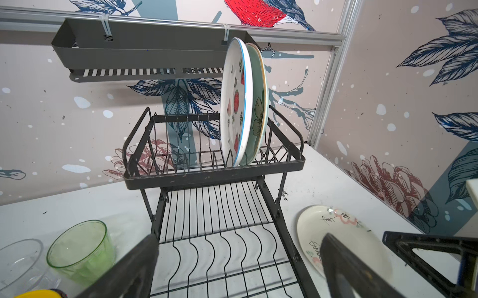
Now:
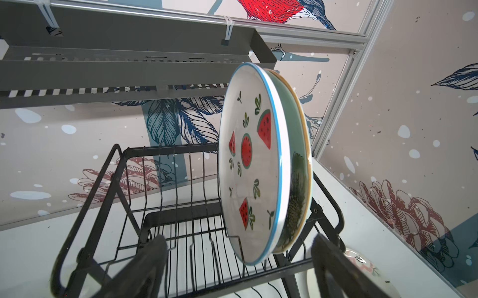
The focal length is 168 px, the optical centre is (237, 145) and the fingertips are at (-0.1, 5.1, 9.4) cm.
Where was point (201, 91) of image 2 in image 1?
[206, 74]
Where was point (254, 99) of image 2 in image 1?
[239, 63]
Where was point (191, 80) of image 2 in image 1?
[198, 63]
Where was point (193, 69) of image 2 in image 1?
[200, 54]
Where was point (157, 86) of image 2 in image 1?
[175, 70]
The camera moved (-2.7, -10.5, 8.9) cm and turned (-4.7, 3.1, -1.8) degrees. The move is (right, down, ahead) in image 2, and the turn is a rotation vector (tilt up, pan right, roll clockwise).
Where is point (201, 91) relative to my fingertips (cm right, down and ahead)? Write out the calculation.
Same point in image 1: (206, 74)
Lens distortion: small, but non-square pixels can throw off triangulation
Depth by eye ≈ 29.2 cm
Right of the camera ≈ -6.4 cm
Down from the camera ≈ -8.9 cm
Offset = (right, down, depth) - fingertips = (-6.4, -8.9, 29.2) - (-0.1, 5.1, 9.4) = (-6.3, -14.0, 19.8) cm
Is that point where the fingertips would close? no
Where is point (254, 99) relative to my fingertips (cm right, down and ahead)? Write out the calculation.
Same point in image 1: (239, 63)
Lens distortion: small, but non-square pixels can throw off triangulation
Depth by eye ≈ 18.1 cm
Right of the camera ≈ 1.8 cm
Down from the camera ≈ -4.6 cm
Offset = (right, down, depth) - fingertips = (1.8, -4.6, 18.1) - (-0.1, 5.1, 9.4) = (1.9, -9.7, 8.7) cm
Is that point where the fingertips would close? no
